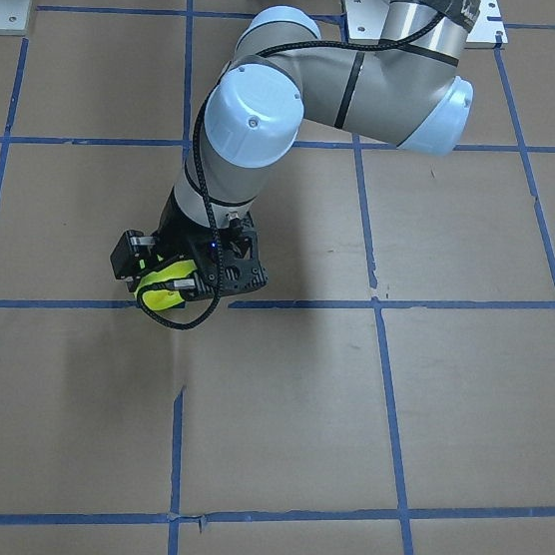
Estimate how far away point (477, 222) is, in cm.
93.3
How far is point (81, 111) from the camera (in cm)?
99.3
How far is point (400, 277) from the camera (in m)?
0.89
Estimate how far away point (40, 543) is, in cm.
71.6
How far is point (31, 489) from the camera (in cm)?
74.1
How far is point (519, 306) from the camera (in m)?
0.87
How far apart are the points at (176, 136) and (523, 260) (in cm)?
49.3
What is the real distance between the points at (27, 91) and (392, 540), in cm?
74.7
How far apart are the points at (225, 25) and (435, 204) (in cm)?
42.8
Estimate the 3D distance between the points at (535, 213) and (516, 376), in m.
0.24
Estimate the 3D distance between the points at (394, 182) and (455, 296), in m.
0.18
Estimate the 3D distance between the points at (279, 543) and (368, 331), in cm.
25.9
